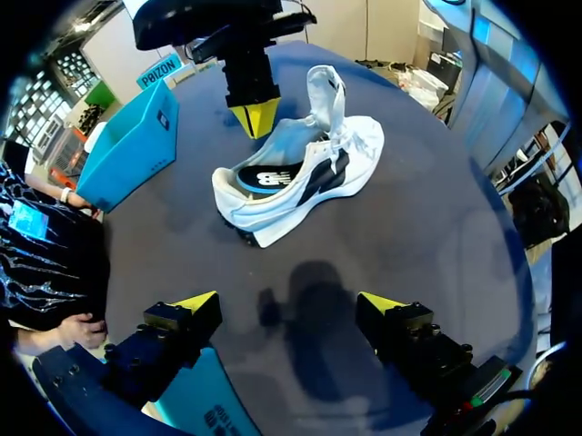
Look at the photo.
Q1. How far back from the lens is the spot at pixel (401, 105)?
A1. 355 millimeters.

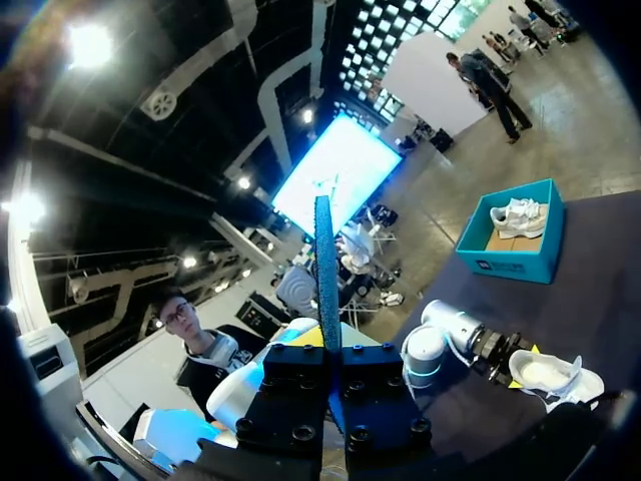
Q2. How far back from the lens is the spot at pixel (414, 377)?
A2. 458 millimeters.

